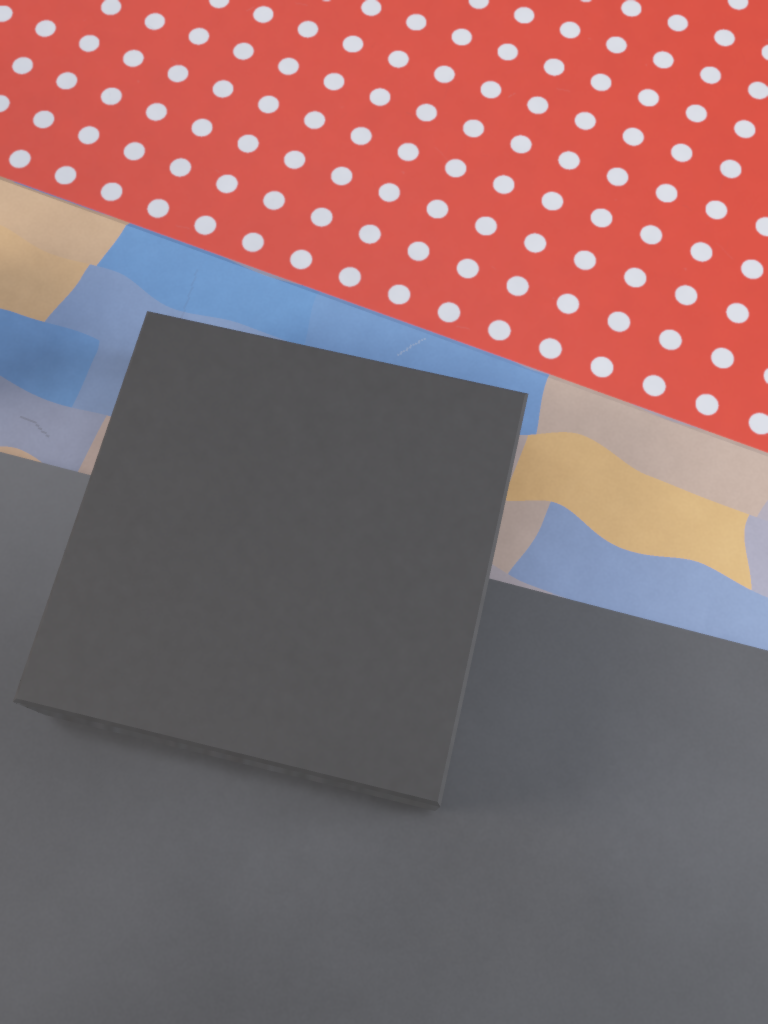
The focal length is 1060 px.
1. What depth would a depth sensor at the camera report for the box at pixel column 281, row 560?
A. 40.0 centimeters
B. 22.8 centimeters
B
2. Find which of the surface at column 383, row 44 and the surface at column 398, row 635 lies farther from the camera.
A. the surface at column 383, row 44
B. the surface at column 398, row 635
A
3. please estimate depth for the surface at column 268, row 735
A. 37.8 centimeters
B. 12.4 centimeters
C. 7.1 centimeters
D. 21.7 centimeters
D
4. What's the range from the camera to the surface at column 252, row 762?
A. 22.2 centimeters
B. 10.4 centimeters
C. 4.8 centimeters
A
5. From the camera's point of view, is the surface at column 223, row 449 more than 50 centimeters away?
A. No
B. Yes
A
